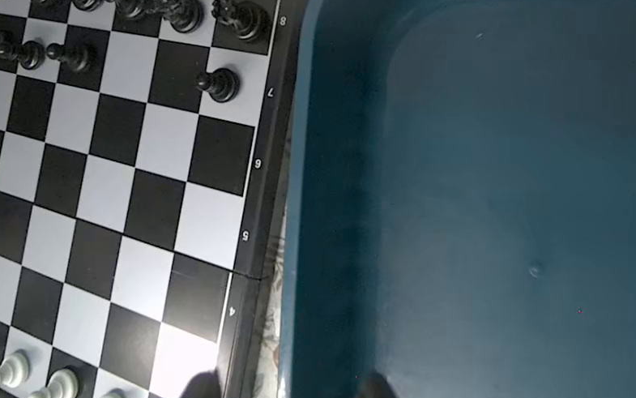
Say which is nearer to the lens: the spot at pixel (382,308) or the spot at pixel (25,5).
Answer: spot at pixel (382,308)
Say which is nearer to the lens: the spot at pixel (167,30) or the spot at pixel (15,237).
Answer: spot at pixel (167,30)
Say which is nearer to the lens: the spot at pixel (415,184) or the spot at pixel (10,276).
Answer: spot at pixel (415,184)
how far away is the spot at pixel (156,49) from the camera in this shot
Answer in centimeters.
Answer: 26.9
